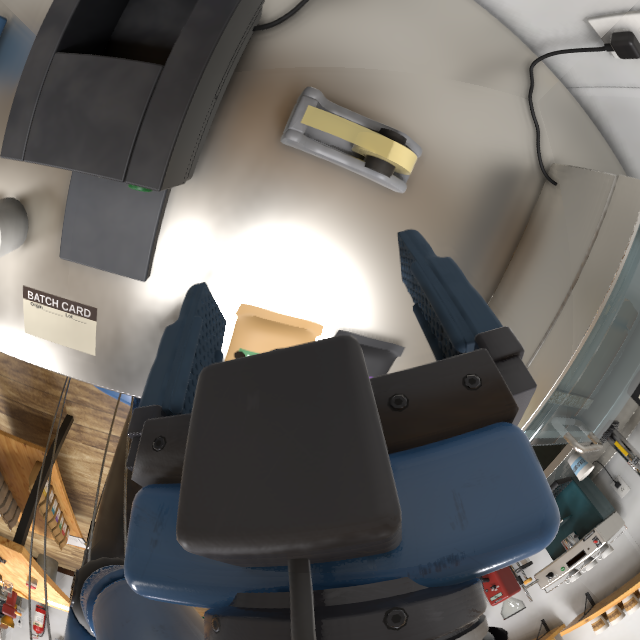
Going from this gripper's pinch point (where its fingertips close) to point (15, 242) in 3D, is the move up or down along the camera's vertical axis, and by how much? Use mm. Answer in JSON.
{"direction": "up", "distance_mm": 73}

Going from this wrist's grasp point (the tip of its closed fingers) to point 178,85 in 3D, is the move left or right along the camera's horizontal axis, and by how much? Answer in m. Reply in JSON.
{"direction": "left", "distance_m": 0.089}

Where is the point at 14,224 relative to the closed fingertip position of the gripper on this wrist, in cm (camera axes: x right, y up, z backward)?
(-34.8, 9.1, -8.6)

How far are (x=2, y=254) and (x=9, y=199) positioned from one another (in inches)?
2.76

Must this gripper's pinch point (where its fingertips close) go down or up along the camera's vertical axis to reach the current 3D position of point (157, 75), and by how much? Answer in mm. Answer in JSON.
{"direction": "up", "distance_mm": 147}

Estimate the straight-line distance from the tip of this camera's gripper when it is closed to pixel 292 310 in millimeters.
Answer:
249

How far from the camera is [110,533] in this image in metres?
0.531

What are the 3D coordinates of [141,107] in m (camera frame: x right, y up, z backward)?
(-0.123, 0.146, -0.164)

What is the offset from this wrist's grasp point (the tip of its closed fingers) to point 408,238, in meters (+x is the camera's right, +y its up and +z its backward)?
(0.047, 0.016, 0.020)

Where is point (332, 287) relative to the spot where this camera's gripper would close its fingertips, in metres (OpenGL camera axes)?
(0.023, 0.020, -0.244)

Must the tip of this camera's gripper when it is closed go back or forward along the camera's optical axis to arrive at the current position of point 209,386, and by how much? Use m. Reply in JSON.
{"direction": "back", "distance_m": 0.103}

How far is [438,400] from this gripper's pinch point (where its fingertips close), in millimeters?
104

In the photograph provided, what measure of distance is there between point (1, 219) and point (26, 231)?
2.13 inches

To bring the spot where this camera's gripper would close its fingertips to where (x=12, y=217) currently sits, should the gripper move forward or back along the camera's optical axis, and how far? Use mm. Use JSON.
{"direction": "forward", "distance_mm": 81}

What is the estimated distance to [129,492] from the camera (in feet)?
2.109

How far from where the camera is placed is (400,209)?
14.57 inches

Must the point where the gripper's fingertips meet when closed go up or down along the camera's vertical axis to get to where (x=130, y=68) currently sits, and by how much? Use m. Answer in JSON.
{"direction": "up", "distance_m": 0.154}

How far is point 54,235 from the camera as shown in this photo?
0.289m

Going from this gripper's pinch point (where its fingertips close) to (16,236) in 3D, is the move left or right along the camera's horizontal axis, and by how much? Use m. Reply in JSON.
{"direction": "left", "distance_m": 0.353}

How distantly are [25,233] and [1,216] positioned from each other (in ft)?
0.176
